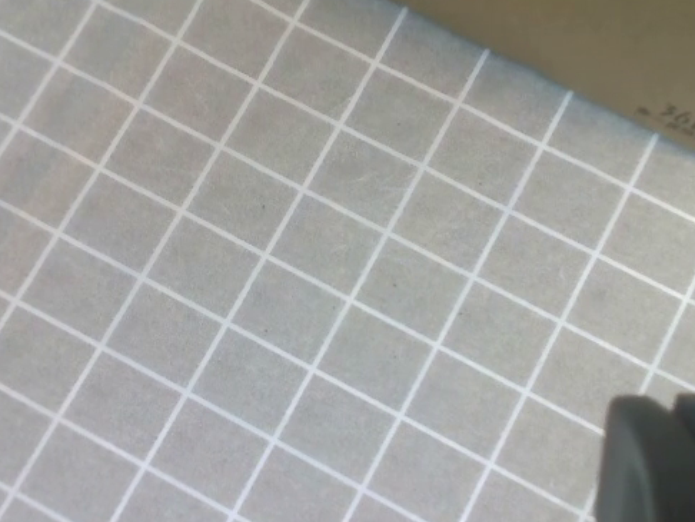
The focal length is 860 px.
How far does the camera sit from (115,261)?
42.7 centimetres

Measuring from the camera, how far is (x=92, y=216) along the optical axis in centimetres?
43.2

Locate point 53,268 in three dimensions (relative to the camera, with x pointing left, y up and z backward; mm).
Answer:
(145, -4, -426)

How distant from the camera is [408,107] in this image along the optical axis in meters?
0.45

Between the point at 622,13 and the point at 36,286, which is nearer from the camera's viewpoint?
the point at 622,13

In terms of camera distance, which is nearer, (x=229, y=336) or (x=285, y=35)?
(x=229, y=336)

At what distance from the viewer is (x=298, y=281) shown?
0.43 m

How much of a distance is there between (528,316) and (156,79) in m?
0.23

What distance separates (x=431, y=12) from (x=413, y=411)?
0.20m

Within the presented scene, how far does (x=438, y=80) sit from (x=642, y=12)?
4.54 inches

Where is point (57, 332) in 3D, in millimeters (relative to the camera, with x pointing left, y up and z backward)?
(141, -35, -418)

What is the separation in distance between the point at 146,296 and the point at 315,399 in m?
0.10

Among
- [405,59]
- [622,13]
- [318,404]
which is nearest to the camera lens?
[622,13]

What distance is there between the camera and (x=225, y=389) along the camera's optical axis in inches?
16.25

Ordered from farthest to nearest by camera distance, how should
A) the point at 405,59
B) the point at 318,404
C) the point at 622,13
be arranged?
1. the point at 405,59
2. the point at 318,404
3. the point at 622,13

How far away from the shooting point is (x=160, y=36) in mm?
455

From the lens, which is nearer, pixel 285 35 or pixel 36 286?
pixel 36 286

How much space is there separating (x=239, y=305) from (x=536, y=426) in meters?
0.16

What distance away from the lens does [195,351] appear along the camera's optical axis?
16.42 inches

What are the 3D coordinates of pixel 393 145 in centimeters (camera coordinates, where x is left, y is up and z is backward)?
(-2.4, 5.9, -44.4)

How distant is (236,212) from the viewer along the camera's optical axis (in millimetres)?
434

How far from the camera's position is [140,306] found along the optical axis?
422mm

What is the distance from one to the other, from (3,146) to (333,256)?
177 millimetres
